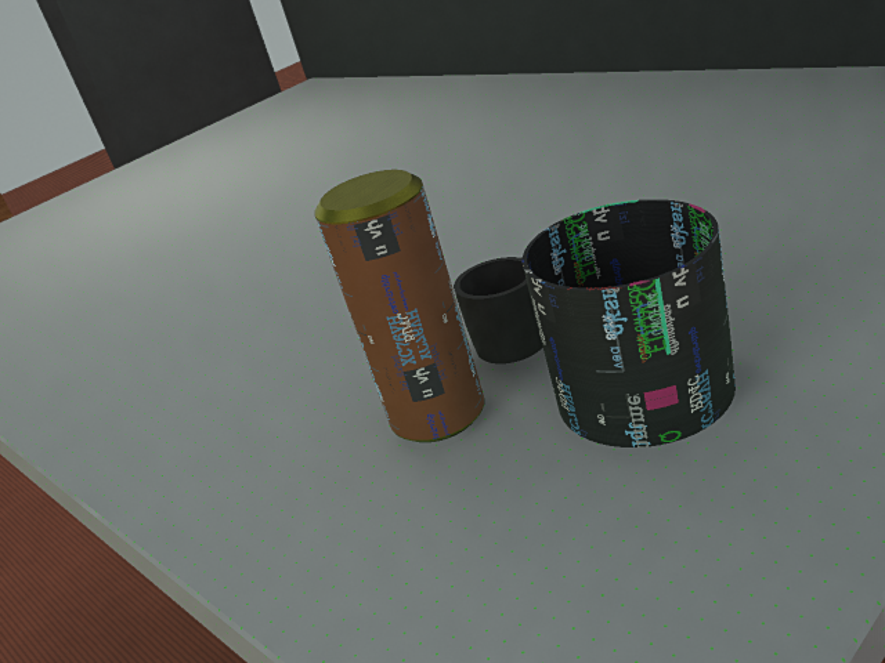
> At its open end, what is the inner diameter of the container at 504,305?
4 cm
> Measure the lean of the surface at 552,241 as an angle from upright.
0°
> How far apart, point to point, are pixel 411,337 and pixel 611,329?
10 cm
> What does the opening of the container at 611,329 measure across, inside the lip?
9 cm
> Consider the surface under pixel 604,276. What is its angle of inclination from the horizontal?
90°
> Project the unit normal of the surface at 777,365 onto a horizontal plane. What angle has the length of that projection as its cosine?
90°
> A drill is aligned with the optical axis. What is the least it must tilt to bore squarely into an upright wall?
28°
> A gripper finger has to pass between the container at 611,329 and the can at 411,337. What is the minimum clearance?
4 cm
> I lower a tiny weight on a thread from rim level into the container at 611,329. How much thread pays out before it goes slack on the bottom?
8 cm
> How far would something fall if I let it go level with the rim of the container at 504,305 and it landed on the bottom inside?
4 cm
